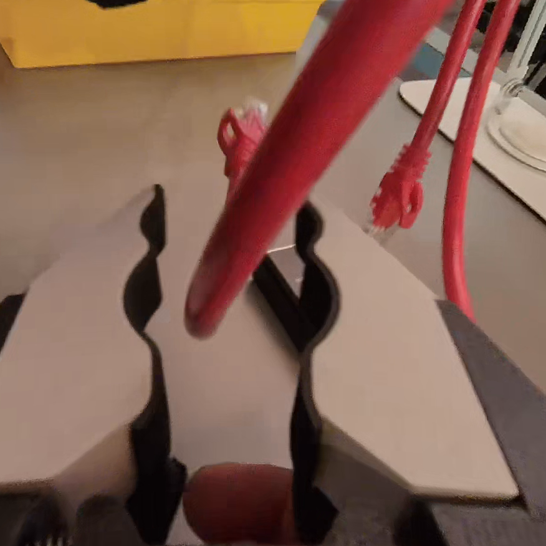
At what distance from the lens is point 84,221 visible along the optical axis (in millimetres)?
262

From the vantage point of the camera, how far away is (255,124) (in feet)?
0.583

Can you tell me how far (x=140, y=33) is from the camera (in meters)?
0.357

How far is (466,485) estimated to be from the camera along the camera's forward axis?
6.7 cm

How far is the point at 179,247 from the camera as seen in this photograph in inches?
10.69

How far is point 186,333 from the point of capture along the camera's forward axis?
23.8 centimetres

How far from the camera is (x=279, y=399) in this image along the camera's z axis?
0.232 metres

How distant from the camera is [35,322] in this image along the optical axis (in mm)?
84
